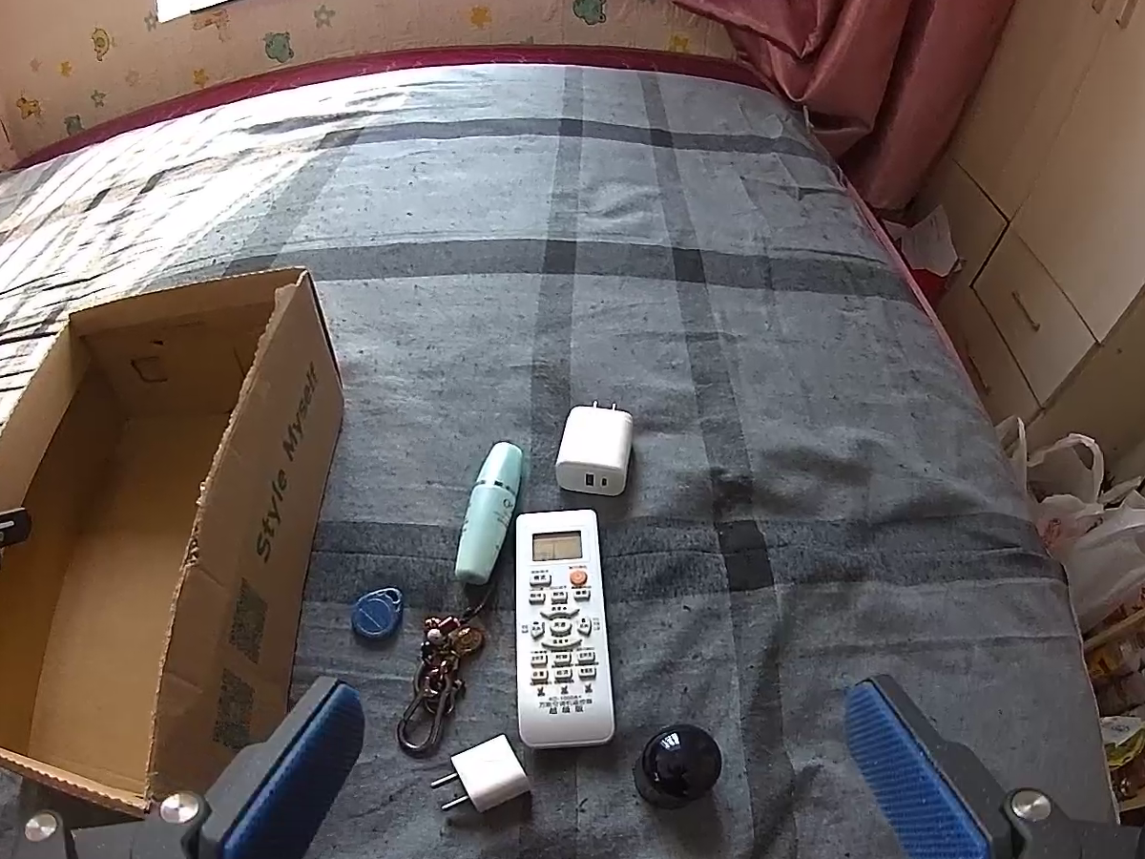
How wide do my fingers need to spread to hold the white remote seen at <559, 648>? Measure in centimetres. about 4.5 cm
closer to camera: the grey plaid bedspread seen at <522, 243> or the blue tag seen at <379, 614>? the blue tag
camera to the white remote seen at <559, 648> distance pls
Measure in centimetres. about 29.4 cm
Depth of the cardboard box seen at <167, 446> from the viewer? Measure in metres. about 0.345 m
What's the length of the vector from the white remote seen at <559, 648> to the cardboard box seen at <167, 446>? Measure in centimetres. about 33.0 cm
